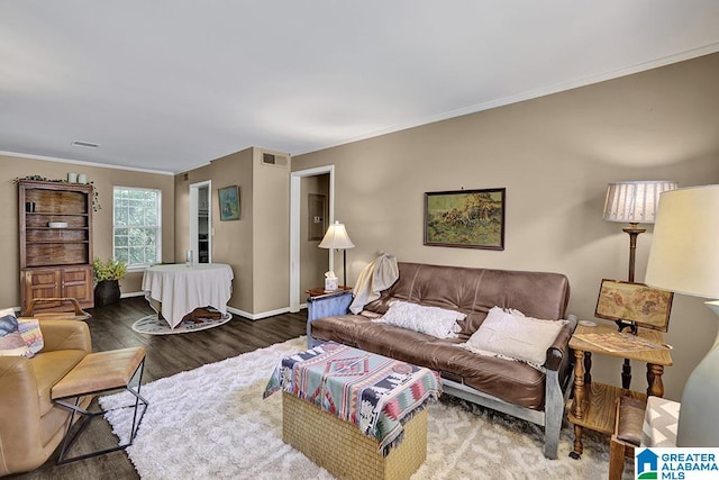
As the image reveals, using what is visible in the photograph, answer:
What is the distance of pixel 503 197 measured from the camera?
3.04 metres

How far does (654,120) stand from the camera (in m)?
2.35

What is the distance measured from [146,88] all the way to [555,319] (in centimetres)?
374

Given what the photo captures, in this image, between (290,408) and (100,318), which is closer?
(290,408)

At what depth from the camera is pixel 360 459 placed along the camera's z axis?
1.70m

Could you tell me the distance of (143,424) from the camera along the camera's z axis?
7.34 ft

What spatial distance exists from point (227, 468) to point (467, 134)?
126 inches

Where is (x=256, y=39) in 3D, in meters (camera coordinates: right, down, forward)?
(-0.64, -1.24, 2.09)

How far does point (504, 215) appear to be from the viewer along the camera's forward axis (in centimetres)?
304

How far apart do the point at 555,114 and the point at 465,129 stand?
2.53 feet

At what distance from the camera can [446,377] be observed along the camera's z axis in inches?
93.1

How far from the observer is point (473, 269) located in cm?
315

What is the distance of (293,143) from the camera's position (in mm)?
4488

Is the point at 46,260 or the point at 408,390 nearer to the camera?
the point at 408,390

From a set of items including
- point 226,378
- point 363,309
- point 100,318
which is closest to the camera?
point 226,378

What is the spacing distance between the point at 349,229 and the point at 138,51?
277 cm

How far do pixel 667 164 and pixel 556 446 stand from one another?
2.00m

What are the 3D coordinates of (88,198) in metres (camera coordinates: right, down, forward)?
(-4.46, -0.68, 5.54)

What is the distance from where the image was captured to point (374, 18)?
187 cm

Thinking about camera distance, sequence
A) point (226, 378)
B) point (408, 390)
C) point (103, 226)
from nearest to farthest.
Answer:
1. point (408, 390)
2. point (226, 378)
3. point (103, 226)

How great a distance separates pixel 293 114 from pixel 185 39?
136cm

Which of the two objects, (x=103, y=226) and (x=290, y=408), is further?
(x=103, y=226)

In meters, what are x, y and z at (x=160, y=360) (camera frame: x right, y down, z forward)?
(-1.97, 1.19, 3.33)
